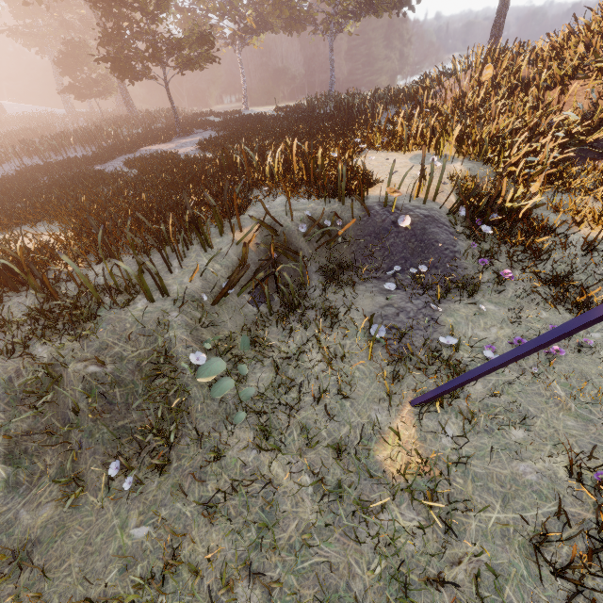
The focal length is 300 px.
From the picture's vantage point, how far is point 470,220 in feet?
24.5

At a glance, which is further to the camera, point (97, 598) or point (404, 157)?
point (404, 157)

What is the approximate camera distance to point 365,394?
14.9 ft

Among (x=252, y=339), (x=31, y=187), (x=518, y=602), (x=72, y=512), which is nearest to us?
(x=518, y=602)

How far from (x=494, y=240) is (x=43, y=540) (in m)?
9.27

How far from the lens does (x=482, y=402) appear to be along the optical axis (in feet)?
13.8

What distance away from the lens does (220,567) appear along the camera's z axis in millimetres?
3123

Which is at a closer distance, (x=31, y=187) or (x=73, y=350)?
(x=73, y=350)

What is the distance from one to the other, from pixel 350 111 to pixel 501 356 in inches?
771

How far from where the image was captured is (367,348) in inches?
206

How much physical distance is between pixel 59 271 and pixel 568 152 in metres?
16.6

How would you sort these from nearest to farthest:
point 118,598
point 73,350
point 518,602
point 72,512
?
point 518,602, point 118,598, point 72,512, point 73,350

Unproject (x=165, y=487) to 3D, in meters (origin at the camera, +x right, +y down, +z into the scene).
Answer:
(-1.73, 2.37, 3.84)

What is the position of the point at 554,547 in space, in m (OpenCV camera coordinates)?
(2.47, 2.41, 2.95)

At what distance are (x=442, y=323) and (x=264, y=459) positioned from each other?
381cm

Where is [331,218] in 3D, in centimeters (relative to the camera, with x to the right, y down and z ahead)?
(76, -212, 768)

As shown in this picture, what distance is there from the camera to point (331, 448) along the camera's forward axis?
3.77 m

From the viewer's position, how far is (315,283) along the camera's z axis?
6930mm

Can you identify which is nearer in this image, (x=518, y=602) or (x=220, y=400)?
(x=518, y=602)

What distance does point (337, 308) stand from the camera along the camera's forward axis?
6035 millimetres

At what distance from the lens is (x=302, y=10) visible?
2817cm

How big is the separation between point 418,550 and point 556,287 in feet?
16.9

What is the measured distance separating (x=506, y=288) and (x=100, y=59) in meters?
22.9
